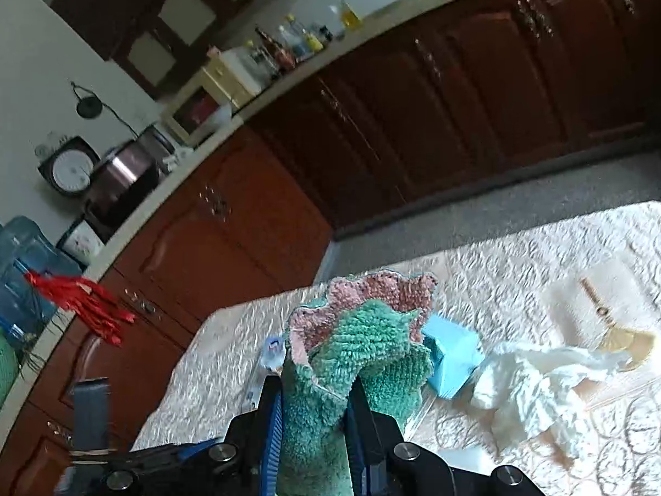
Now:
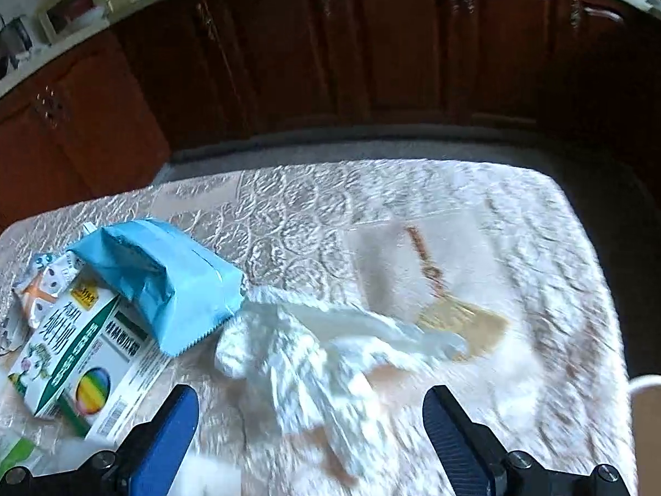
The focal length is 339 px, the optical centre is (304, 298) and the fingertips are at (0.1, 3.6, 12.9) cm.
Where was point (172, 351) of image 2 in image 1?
[448, 395]
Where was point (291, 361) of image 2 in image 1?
[529, 388]
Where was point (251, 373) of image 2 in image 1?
[501, 403]
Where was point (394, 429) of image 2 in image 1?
[594, 423]
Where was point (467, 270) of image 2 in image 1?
[625, 305]
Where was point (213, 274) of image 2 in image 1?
[464, 339]
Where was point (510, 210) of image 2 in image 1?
[644, 248]
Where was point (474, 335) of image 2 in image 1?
[636, 350]
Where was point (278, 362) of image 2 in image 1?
[520, 391]
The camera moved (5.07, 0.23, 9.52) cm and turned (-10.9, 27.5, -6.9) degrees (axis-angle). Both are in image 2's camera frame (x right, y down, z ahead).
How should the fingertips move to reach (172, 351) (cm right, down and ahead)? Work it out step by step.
Match in image 1: (448, 395)
Lens distortion: too large to triangulate
Depth by eye ≈ 17.3 cm
Right of the camera ≈ -7.1 cm
Down from the camera ≈ 2.8 cm
From the fingertips = (right, down, depth) − fingertips = (-7.1, 2.8, 17.3) − (0.1, 3.6, 12.9) = (-7.2, -0.8, 4.4) cm
If I closed now, would that point be between the fingertips? no
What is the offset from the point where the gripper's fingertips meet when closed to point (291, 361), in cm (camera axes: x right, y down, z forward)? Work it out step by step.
Match in image 1: (529, 388)
Lens distortion: too large to triangulate
Depth by eye ≈ 17.3 cm
Right of the camera = (x − centre x) × depth / focal length = (291 − 304) × 17.3 / 339 = -0.7 cm
Down from the camera = (y − centre y) × depth / focal length = (361 − 298) × 17.3 / 339 = 3.2 cm
From the fingertips = (right, down, depth) − fingertips = (-0.7, 3.2, 17.3) − (0.1, 3.6, 12.9) = (-0.8, -0.4, 4.4) cm
If I closed now, would that point be between the fingertips? no
